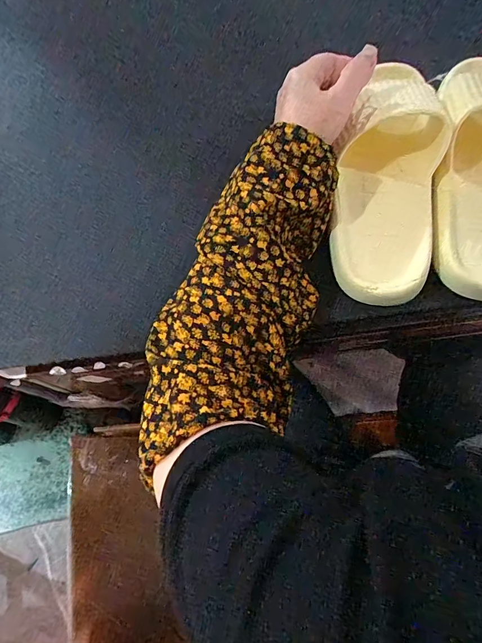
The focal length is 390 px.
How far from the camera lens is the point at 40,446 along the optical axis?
804 mm

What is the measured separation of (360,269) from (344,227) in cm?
4.4

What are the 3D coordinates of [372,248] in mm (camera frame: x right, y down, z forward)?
(117, -65, 349)

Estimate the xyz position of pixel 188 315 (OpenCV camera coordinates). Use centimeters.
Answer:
(-3.8, -0.4, 28.3)

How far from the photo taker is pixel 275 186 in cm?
31.3

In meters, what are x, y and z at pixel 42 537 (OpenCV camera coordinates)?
(-0.501, 0.545, 0.988)

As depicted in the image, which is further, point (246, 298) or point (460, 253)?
point (460, 253)

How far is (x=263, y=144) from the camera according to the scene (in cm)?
31.8

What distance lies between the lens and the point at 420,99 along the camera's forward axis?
13.56 inches

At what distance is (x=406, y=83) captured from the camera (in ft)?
1.220

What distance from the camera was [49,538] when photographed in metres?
0.990

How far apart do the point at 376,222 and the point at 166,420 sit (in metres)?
0.257

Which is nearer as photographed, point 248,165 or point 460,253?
point 248,165

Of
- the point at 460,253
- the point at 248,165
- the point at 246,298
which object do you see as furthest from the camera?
the point at 460,253

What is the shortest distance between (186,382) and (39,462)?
71.2 cm

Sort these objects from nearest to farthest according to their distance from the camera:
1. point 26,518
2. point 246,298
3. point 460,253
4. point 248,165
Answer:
point 246,298
point 248,165
point 460,253
point 26,518

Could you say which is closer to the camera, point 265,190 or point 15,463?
point 265,190

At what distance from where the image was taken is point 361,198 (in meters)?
0.369

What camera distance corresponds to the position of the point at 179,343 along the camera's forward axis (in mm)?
279

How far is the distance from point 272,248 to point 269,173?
0.065 meters

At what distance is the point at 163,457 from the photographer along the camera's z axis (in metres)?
0.230

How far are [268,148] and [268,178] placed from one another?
0.025m

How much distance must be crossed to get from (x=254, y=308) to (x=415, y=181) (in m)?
0.215
